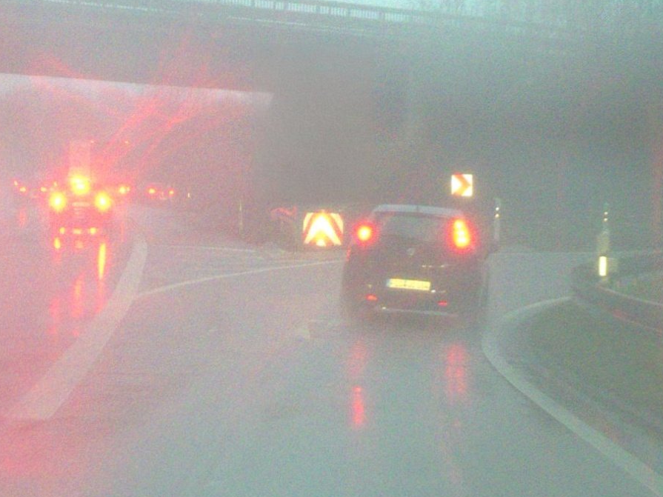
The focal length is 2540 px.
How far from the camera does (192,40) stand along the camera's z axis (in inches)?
2954

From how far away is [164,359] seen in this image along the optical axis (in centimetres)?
5161

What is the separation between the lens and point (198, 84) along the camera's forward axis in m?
75.0

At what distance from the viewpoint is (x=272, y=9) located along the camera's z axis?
75.0m

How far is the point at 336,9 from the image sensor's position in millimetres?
75040

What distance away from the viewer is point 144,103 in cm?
7494

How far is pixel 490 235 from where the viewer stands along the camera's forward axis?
59.5m
